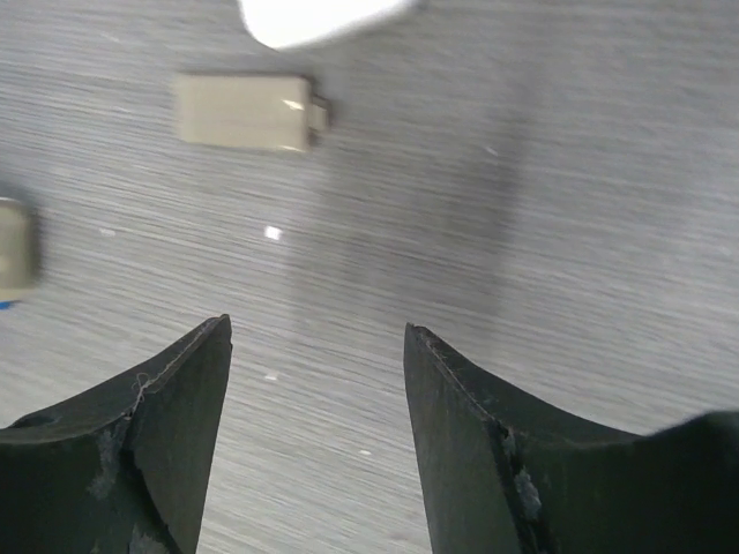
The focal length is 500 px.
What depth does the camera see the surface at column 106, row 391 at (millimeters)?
86 millimeters.
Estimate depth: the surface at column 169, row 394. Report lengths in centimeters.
8.9 centimeters from the camera.
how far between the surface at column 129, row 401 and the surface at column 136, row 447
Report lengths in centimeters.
Around 1.1 centimeters.
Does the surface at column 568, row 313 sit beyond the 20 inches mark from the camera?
no
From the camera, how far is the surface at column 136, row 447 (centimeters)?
Approximately 7.4 centimeters.
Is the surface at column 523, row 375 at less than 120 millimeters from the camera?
no
